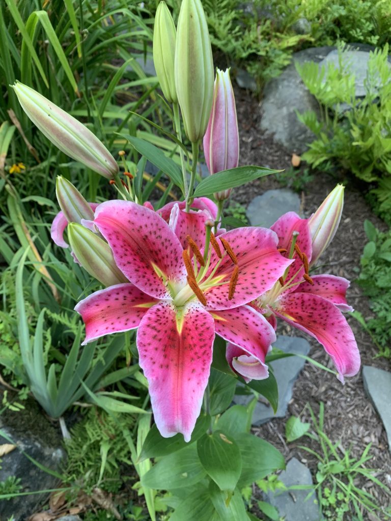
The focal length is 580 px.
Q: Which is closer: the stepping stone at <282, 378>, the lily petal at <175, 364>?
A: The lily petal is nearer the lens.
Q: Which is closer: the gray rock at <290, 102>, the stargazer lily at <181, 302>?
A: The stargazer lily is nearer the lens.
Q: Edge to edge, how wide is the stargazer lily at <181, 302> in cm?
A: Best guess: 17.7 centimeters.
Q: What's the unopened lily bud at <222, 130>'s width in cm?
A: Something like 2.6 centimeters.
